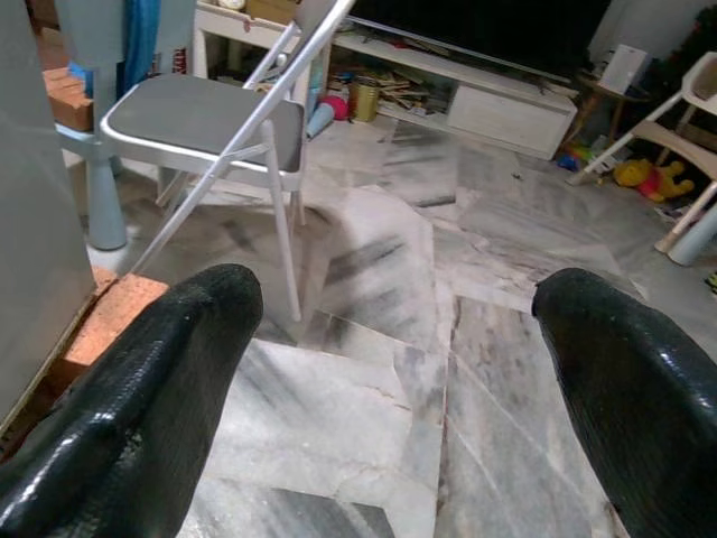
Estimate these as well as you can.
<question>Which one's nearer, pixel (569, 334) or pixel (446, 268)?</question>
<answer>pixel (569, 334)</answer>
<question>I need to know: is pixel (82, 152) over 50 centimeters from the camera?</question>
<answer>yes</answer>
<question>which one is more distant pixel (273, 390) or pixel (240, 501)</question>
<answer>pixel (273, 390)</answer>
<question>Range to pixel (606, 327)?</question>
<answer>8 centimeters</answer>
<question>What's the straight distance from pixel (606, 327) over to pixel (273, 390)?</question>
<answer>90 centimeters</answer>
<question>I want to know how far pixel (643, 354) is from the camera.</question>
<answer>7 centimeters</answer>
